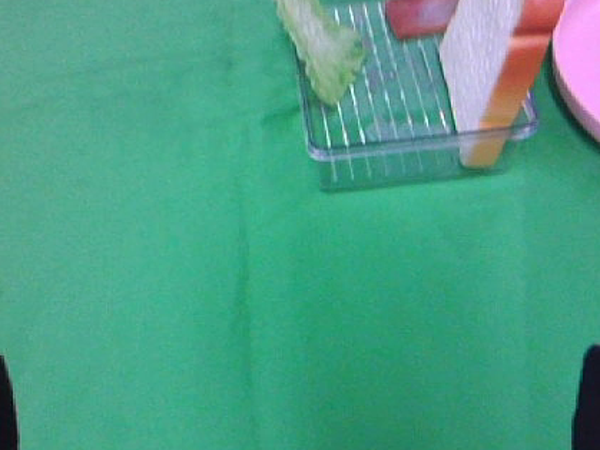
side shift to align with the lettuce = right: 3.1 centimeters
